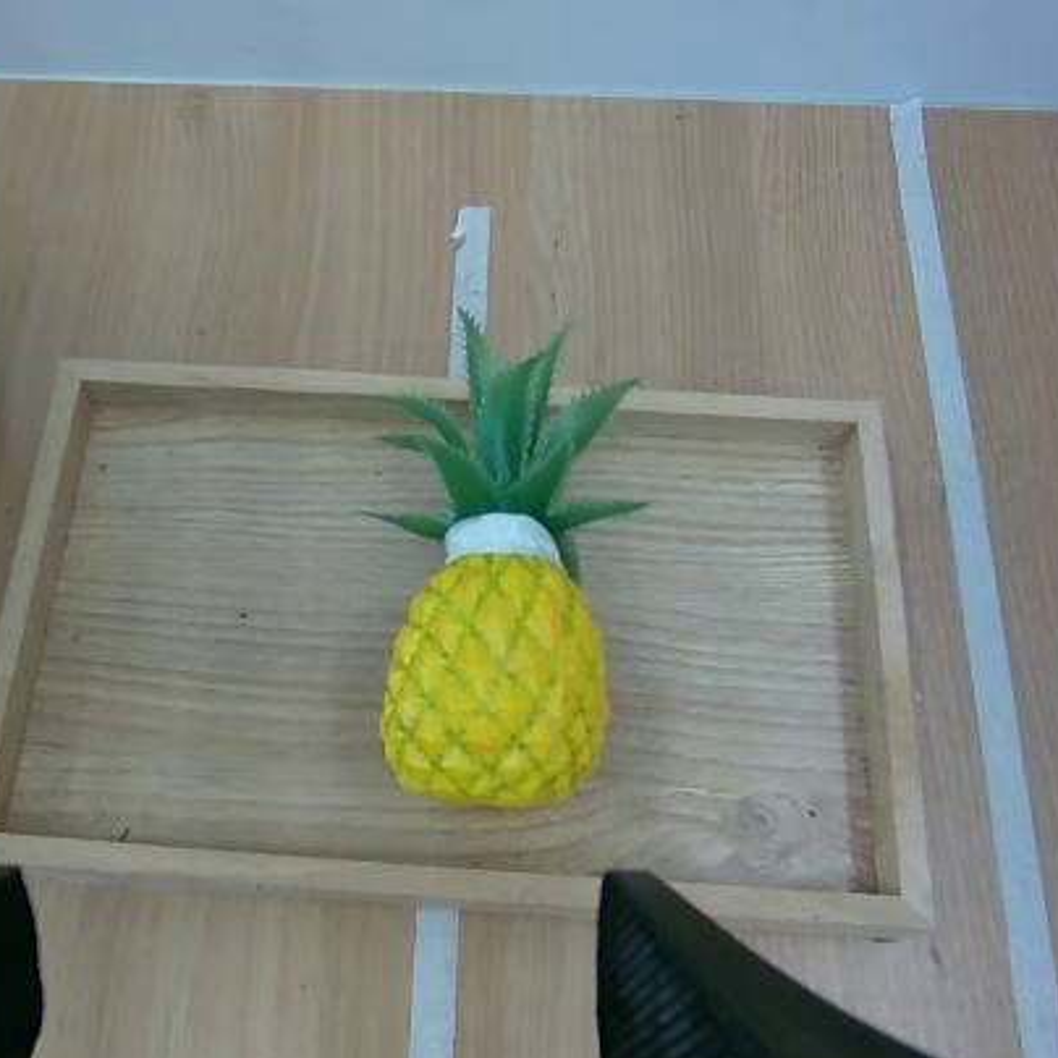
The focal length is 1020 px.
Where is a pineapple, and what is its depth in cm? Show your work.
Pixel: (496, 700)
Edge pixels: (482, 802), (527, 359)
Size in the image = √((527 - 482)² + (802 - 359)²) = 445 px
True size ≈ 11.2 cm
Distance = focal length × true size / size in the image = 1020 × 11.2 / 445 = 25.7 cm
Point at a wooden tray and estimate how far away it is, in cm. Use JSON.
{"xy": [205, 595], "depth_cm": 31.1}
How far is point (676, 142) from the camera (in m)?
0.383
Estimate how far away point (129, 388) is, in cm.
32.4
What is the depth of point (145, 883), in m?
0.288
